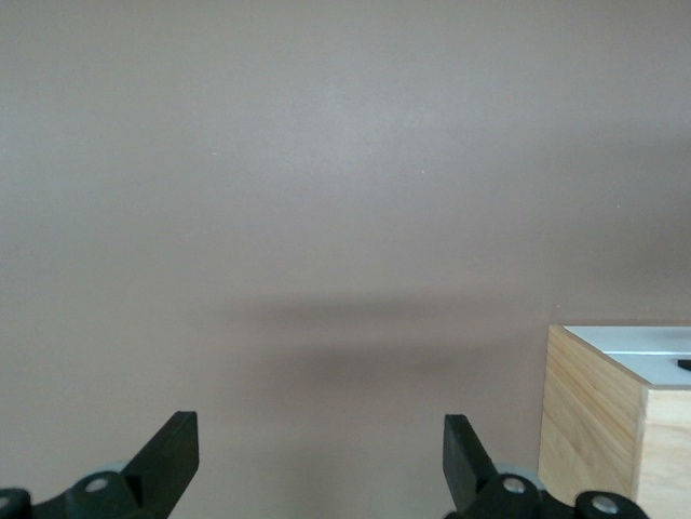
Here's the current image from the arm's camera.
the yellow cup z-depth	Not in view
